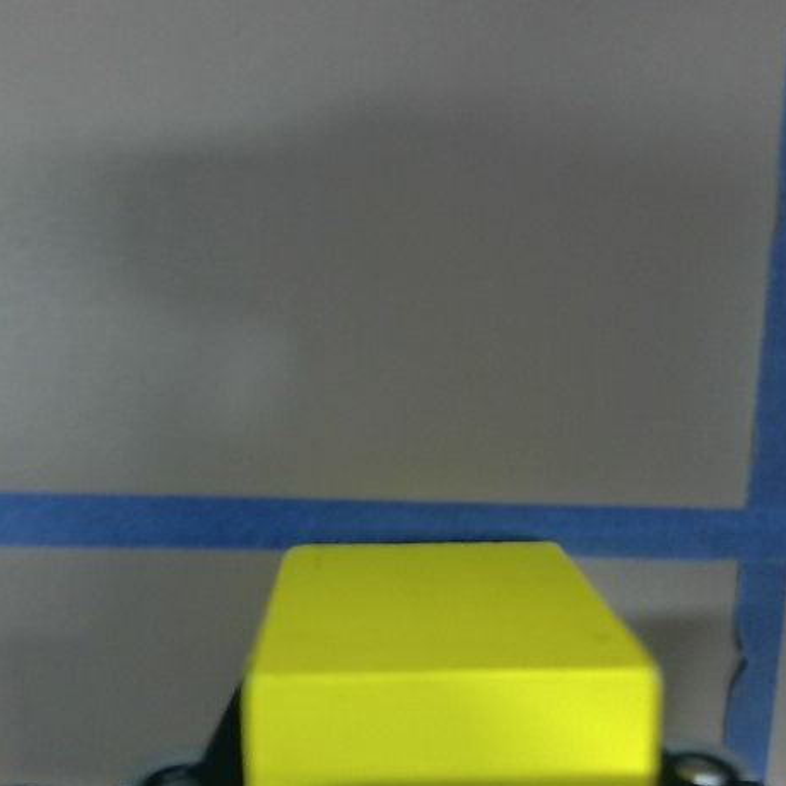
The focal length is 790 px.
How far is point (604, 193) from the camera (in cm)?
14.8
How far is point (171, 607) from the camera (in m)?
0.159
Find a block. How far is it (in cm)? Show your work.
Position in the image: (450, 692)
Endpoints: (245, 680), (662, 680)
Apparent size = 662 - 245 = 417 px
Physical size ~ 5.6 cm
Depth = focal length * physical size / apparent size = 790 * 5.6 / 417 = 10.6 cm
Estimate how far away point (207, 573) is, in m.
0.158
